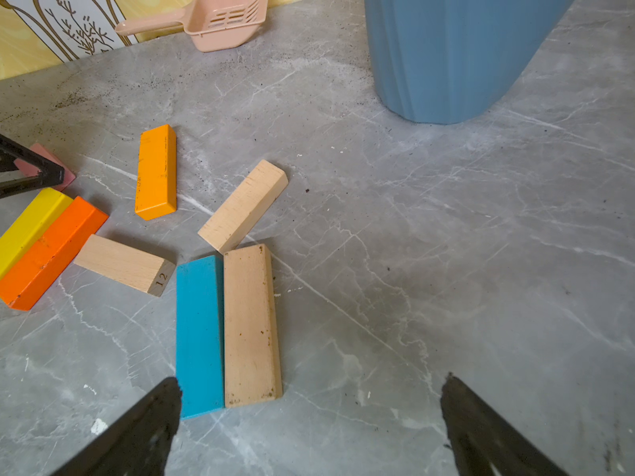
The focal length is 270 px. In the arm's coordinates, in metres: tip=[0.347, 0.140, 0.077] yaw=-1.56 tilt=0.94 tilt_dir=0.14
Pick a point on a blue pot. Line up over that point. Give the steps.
Blue pot: pixel (451, 61)
Spot straight below the gripper: (326, 389)
Offset right in the picture ≈ 0.088 m
Offset up in the picture ≈ 0.167 m
Picture right, in the arm's axes = (cos(yaw), sin(yaw)) = (cos(-1.56), sin(-1.56)) = (0.011, -1.000)
Picture up, in the arm's axes = (-sin(yaw), cos(yaw)) = (1.000, 0.011)
Move = offset right × picture right + offset up × picture up = 0.088 × (0.011, -1.000) + 0.167 × (1.000, 0.011) = (0.168, -0.086) m
New position = tip + move = (0.347, 0.140) + (0.168, -0.086) = (0.515, 0.054) m
Length of the move = √(0.168² + (-0.086)²) = 0.189 m
Lined up before the move (within 0.02 m)? 0.189 ≥ 0.02, so no
